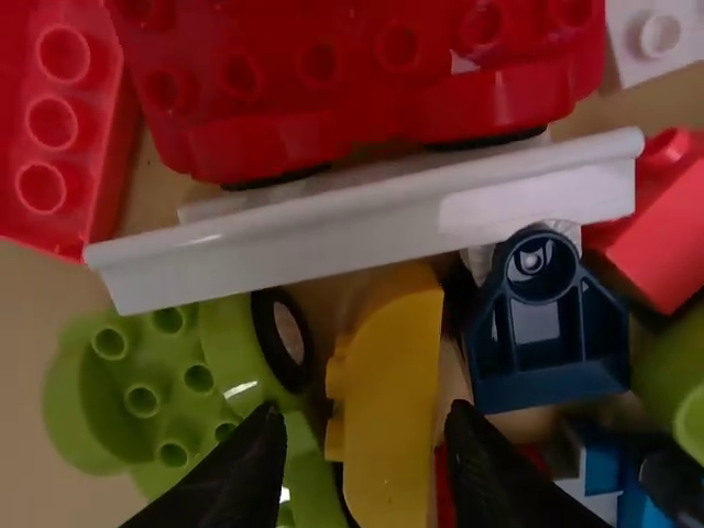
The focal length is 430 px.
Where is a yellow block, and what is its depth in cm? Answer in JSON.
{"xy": [382, 367], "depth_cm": 8.9}
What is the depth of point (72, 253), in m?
0.112
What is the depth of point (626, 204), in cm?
7.4
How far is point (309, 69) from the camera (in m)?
0.084
